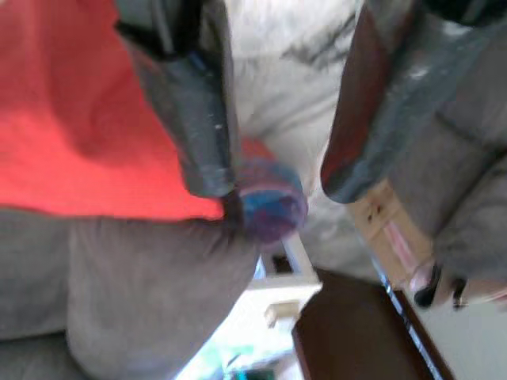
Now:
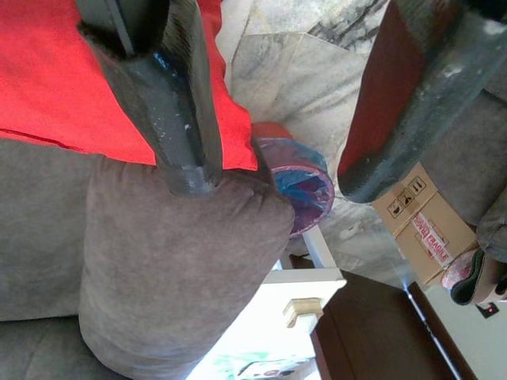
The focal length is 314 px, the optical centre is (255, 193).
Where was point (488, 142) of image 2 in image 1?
[444, 166]
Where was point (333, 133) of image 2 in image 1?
[310, 146]
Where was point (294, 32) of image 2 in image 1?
[268, 57]
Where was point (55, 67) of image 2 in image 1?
[36, 149]
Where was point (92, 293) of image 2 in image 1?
[78, 317]
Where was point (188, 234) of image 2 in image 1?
[162, 276]
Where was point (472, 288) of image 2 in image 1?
[432, 296]
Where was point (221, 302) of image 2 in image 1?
[196, 326]
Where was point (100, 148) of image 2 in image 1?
[79, 211]
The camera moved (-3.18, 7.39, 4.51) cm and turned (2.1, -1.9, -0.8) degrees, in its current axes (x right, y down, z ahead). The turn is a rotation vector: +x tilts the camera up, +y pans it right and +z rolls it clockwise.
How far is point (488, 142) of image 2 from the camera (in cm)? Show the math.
Same point in image 1: (444, 166)
Lens distortion: small
Corrected for the turn = (444, 166) rotated by (-2.1, 1.9, 0.8) degrees = (458, 180)
Shift in y = 180 - 142 = 38 px
Pixels from centre = 180 - 193 = -13 px
Depth = (focal length * move down - pixels from centre * move ahead) / shift = (314 * 7.39 - (-13) * 4.51) / 38 = (2320.46 - (-58.63)) / 38 = 2379.09 / 38 = 62.6 cm
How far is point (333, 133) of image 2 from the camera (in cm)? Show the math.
Same point in image 1: (310, 146)
Lens distortion: small
Corrected for the turn = (310, 146) rotated by (-2.1, 1.9, 0.8) degrees = (321, 158)
Shift in y = 158 - 133 = 25 px
Pixels from centre = 158 - 193 = -35 px
Depth = (focal length * move down - pixels from centre * move ahead) / shift = (314 * 7.39 - (-35) * 4.51) / 25 = (2320.46 - (-157.85)) / 25 = 2478.31 / 25 = 99.1 cm
